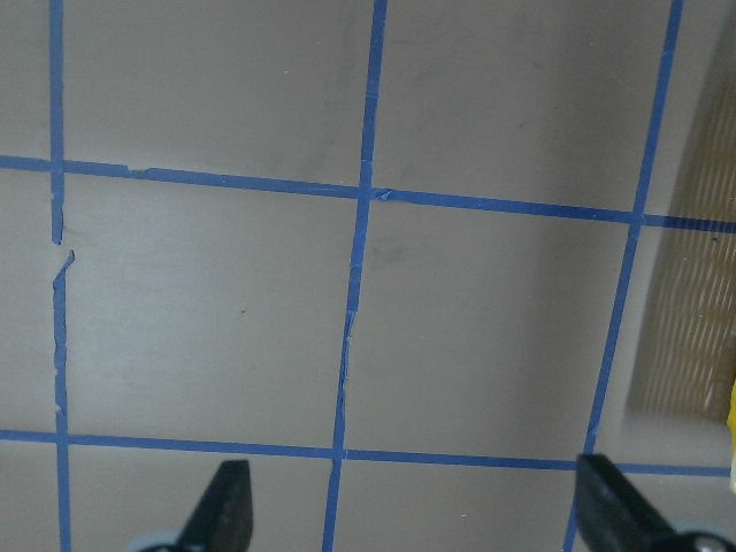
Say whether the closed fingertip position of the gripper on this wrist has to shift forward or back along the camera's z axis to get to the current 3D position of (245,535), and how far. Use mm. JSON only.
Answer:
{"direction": "back", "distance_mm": 22}

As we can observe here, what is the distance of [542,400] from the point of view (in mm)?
498

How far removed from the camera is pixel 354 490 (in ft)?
1.661

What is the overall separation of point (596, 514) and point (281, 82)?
1.246ft

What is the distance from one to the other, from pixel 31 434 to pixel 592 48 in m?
0.581

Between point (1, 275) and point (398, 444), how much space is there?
37.1cm

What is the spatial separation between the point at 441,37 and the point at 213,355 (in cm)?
32.5

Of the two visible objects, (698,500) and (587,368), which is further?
(698,500)

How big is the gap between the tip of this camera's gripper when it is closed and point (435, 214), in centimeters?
31.5

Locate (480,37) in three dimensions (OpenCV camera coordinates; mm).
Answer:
(87, -189, 423)

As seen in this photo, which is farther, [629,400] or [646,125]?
[629,400]

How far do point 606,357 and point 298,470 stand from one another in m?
0.304

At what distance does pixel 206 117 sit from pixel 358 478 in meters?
0.347

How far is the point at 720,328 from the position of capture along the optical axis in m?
0.493

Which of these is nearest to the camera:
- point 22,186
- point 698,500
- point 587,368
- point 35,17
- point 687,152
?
point 35,17

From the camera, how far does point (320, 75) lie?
422 mm

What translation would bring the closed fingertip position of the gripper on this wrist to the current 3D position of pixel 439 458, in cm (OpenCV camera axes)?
(5.4, 11.4, 34.4)

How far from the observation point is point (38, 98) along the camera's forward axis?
0.412 m

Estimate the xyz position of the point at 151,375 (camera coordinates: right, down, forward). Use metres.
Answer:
(-0.192, 0.087, 0.468)

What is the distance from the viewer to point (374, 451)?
49.8 centimetres

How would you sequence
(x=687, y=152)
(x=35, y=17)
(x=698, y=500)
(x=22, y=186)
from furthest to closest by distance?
(x=698, y=500), (x=687, y=152), (x=22, y=186), (x=35, y=17)

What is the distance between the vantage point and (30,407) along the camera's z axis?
467 millimetres

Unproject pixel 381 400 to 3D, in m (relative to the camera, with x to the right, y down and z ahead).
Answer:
(0.010, 0.114, 0.487)

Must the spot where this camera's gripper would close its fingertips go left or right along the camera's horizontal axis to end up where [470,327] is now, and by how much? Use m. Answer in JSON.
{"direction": "right", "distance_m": 0.078}

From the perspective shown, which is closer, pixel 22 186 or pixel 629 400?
pixel 22 186

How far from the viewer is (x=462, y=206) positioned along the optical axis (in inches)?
17.80

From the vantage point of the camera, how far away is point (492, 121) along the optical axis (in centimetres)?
43.8
